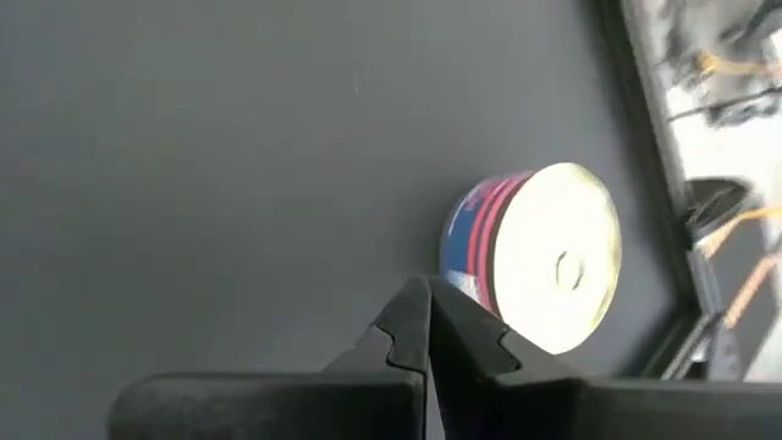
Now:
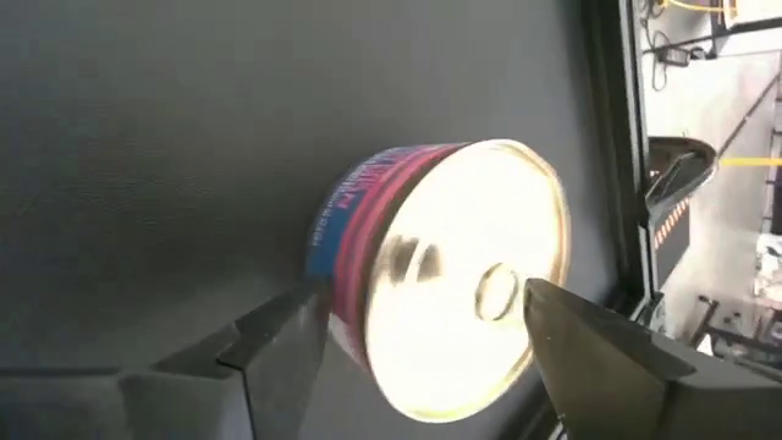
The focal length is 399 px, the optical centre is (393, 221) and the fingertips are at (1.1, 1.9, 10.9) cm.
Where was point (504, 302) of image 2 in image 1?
[575, 277]
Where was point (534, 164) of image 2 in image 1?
[590, 181]
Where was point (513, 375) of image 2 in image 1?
[597, 322]
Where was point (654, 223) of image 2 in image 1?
[701, 245]
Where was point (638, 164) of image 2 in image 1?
[679, 197]
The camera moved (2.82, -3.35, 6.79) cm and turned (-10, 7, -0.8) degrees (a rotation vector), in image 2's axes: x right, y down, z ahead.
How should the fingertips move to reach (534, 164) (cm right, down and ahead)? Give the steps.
Same point in image 1: (590, 181)
Lens distortion: small
Without the rotation = (590, 181) rotated by (10, -7, 0.8) degrees = (539, 115)
Shift in y = 115 - 164 = -49 px
Pixels from centre = 115 - 221 = -106 px
Depth = (focal length × move down - pixels from centre × move ahead) / shift = (399 × (-3.35) - (-106) × 6.79) / (-49) = (-1336.65 - (-719.74)) / (-49) = -616.91 / (-49) = 12.6 cm
Right of the camera = (x - centre x) × depth / focal length = (534 - 393) × 12.6 / 399 = 4.5 cm
Down from the camera = (y - centre y) × depth / focal length = (164 - 221) × 12.6 / 399 = -1.8 cm
From the fingertips = (right, down, depth) - fingertips = (4.5, -1.8, 12.6) - (1.1, 1.9, 10.9) = (3.4, -3.7, 1.7) cm
Between the fingers? no
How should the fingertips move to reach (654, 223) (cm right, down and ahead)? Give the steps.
Same point in image 1: (701, 245)
Lens distortion: small
Without the rotation = (701, 245) rotated by (10, -7, 0.8) degrees = (631, 180)
Shift in y = 180 - 223 = -43 px
Pixels from centre = 180 - 221 = -41 px
Depth = (focal length × move down - pixels from centre × move ahead) / shift = (399 × (-3.35) - (-41) × 6.79) / (-43) = (-1336.65 - (-278.39)) / (-43) = -1058.26 / (-43) = 24.6 cm
Right of the camera = (x - centre x) × depth / focal length = (654 - 393) × 24.6 / 399 = 16.1 cm
Down from the camera = (y - centre y) × depth / focal length = (223 - 221) × 24.6 / 399 = 0.1 cm
From the fingertips = (right, down, depth) - fingertips = (16.1, 0.1, 24.6) - (1.1, 1.9, 10.9) = (15.0, -1.8, 13.7) cm
Between the fingers? no
